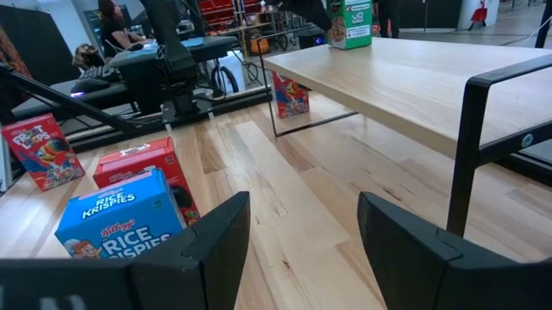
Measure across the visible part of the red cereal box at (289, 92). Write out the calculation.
Actual span: about 8.1 cm
Endpoints: (272, 95), (307, 91)
Apparent span = sqrt((307 - 272)^2 + (95 - 91)^2) = 35 px
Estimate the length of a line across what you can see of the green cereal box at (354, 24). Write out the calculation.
Actual span: about 5.9 cm
Endpoints: (332, 24), (371, 24)
Apparent span = 371 - 332 = 39 px
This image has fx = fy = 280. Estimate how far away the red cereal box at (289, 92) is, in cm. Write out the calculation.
Depth = focal length * actual span / apparent span = 280 * 8.1 / 35 = 64.8 cm
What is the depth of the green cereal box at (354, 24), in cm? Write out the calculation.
Depth = focal length * actual span / apparent span = 280 * 5.9 / 39 = 42.4 cm
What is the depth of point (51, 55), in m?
3.254
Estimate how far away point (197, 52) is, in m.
1.256
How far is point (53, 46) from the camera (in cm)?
332.4
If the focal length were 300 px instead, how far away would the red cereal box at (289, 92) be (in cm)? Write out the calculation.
Depth = focal length * actual span / apparent span = 300 * 8.1 / 35 = 69.4 cm
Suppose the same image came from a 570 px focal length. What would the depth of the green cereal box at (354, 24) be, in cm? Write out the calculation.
Depth = focal length * actual span / apparent span = 570 * 5.9 / 39 = 86.2 cm
